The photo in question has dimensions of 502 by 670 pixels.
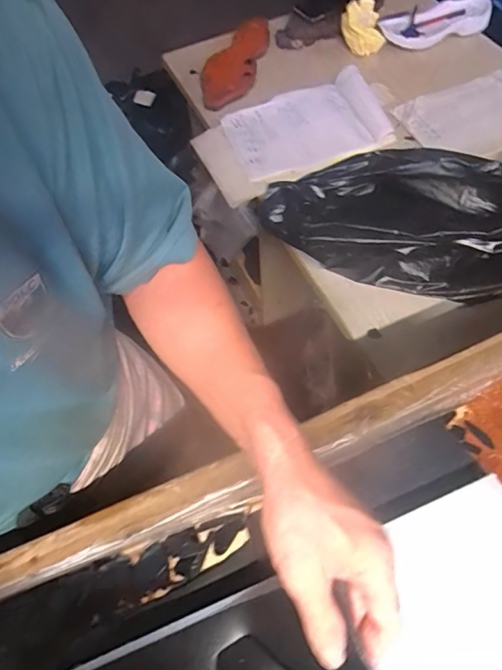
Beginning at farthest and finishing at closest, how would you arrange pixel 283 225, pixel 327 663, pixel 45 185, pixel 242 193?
1. pixel 242 193
2. pixel 283 225
3. pixel 327 663
4. pixel 45 185

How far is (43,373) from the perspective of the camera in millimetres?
293

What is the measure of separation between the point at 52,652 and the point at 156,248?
1.060 ft

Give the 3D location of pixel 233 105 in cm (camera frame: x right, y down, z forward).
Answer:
(-3.7, -48.5, 92.0)

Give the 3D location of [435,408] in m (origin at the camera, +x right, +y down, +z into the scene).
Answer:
(0.172, 0.068, 0.407)

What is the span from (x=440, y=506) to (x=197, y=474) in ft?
0.66

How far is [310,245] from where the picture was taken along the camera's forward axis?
630mm

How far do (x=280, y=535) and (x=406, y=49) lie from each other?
110.6 centimetres

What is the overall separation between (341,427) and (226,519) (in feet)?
0.42

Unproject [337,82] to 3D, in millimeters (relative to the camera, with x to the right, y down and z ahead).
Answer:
(184, -537, 926)

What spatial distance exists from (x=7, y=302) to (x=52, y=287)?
3.5 centimetres

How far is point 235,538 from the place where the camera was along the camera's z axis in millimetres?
369

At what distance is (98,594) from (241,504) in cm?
13.5

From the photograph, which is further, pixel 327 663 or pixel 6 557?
pixel 6 557

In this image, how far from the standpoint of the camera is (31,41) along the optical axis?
0.700 feet

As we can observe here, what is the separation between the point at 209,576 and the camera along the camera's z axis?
35.7 cm

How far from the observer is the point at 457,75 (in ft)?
3.21

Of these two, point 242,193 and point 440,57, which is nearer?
point 242,193

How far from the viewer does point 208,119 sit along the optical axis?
0.91 metres

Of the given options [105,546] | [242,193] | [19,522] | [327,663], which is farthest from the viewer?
[242,193]

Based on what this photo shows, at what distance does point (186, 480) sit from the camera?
0.38m

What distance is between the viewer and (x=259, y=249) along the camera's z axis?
1.22 meters

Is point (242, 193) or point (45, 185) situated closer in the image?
point (45, 185)
